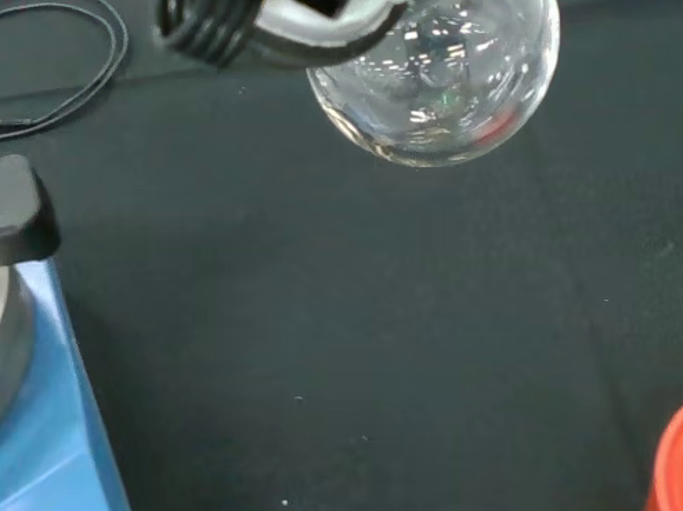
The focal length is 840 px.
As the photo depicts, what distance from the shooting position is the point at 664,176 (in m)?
0.435

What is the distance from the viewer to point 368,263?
1.377 feet

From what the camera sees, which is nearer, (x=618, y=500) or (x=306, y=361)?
(x=618, y=500)

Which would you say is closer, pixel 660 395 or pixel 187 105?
pixel 660 395

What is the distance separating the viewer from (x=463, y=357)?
1.243ft

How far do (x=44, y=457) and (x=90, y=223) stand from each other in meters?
0.181

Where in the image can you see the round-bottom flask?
[441,61]

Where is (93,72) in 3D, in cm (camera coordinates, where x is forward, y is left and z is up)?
(54.5, 15.8, 11.7)

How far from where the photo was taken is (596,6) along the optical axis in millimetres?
535

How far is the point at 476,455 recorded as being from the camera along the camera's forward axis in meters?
0.348

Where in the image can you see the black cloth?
(386,358)

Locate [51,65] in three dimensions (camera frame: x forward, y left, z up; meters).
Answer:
(0.554, 0.186, 0.123)

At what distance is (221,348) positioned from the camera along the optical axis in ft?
1.304

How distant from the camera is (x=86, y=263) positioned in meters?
0.441

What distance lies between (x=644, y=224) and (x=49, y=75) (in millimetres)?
375

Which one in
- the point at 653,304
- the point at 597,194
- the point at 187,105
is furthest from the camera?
the point at 187,105

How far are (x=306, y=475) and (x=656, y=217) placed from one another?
214 millimetres

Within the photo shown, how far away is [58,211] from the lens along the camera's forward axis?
0.467 metres

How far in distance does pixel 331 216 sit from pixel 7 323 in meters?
0.179
